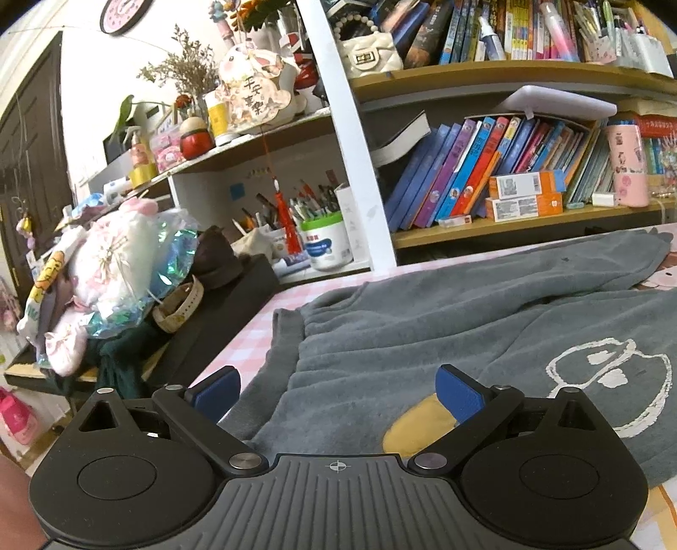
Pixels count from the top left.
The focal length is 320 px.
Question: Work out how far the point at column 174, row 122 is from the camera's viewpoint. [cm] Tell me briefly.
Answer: 69 cm.

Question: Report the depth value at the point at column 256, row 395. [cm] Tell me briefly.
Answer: About 23 cm.

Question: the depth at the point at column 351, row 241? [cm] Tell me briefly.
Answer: Depth: 61 cm.

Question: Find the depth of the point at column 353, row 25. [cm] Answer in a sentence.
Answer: It's 43 cm away.

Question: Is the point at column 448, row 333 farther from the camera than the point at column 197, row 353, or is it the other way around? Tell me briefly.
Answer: The point at column 197, row 353, I'd say.

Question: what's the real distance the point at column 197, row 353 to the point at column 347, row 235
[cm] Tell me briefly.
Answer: Best guess: 36 cm.

